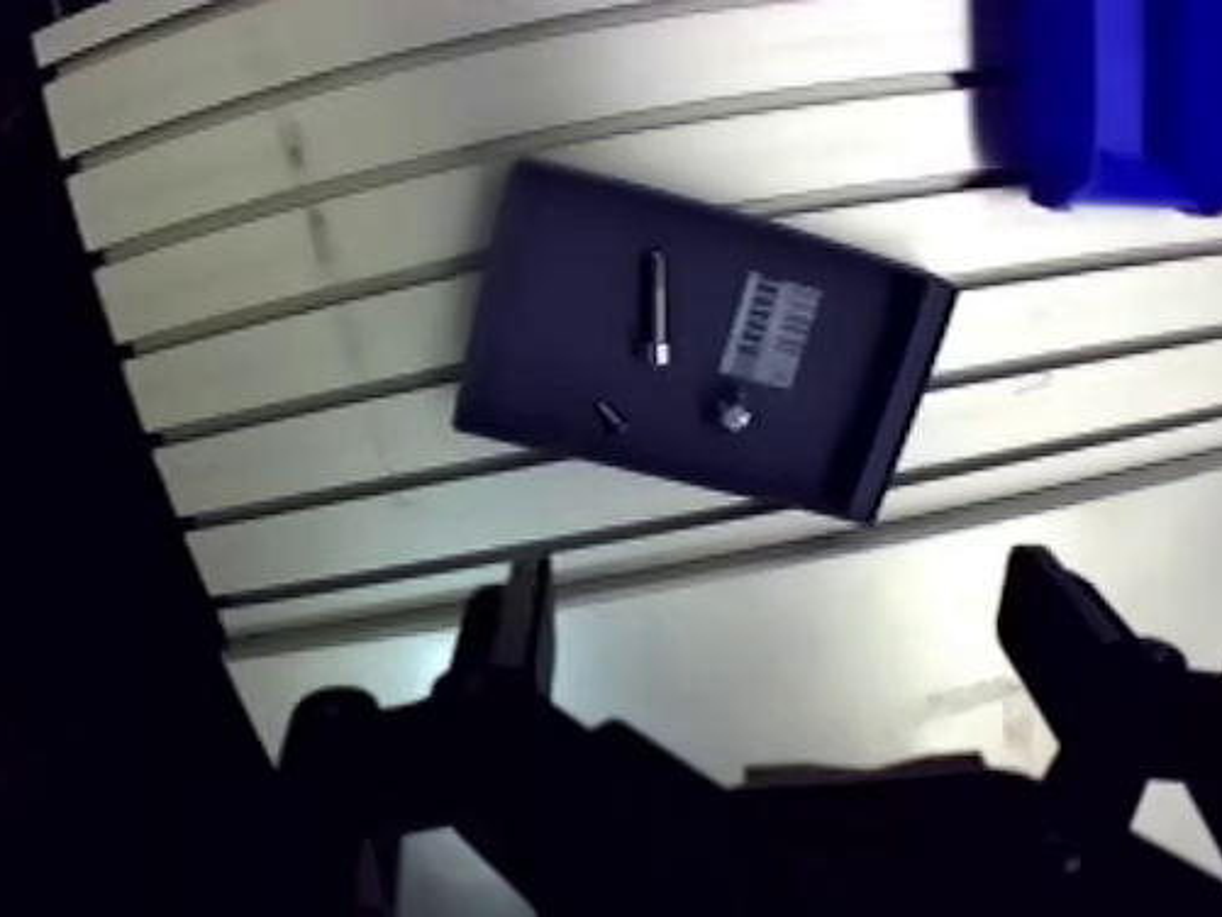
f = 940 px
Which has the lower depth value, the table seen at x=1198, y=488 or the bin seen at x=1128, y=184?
the bin

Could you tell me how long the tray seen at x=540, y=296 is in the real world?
20.9 cm

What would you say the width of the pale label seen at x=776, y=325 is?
3.5 cm

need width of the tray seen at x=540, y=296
12.9 cm

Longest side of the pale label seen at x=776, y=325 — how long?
5.1 cm

